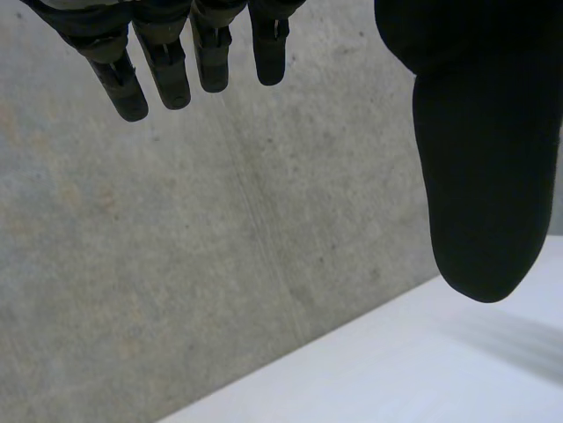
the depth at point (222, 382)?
Estimated at 668 millimeters.
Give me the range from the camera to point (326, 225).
Depth: 744 millimeters.
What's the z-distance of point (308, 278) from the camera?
About 729 millimeters from the camera.
